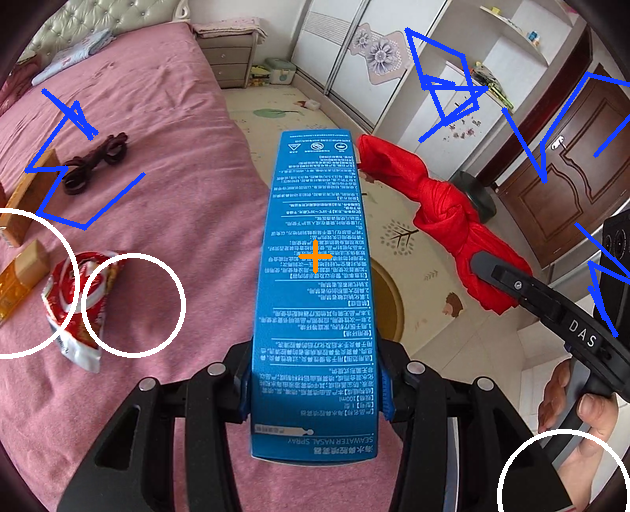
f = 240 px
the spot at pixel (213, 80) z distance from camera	38.0 cm
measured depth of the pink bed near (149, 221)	17.5 cm
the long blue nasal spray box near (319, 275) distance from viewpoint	9.3 cm
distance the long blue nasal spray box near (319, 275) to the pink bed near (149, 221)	17.4 cm
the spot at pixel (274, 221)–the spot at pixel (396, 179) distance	10.1 cm
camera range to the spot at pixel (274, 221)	10.6 cm
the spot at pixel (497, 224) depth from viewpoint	154.3 cm
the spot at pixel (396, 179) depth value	15.9 cm
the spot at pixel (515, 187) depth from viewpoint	164.3 cm
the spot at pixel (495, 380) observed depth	85.3 cm
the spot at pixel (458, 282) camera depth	102.3 cm
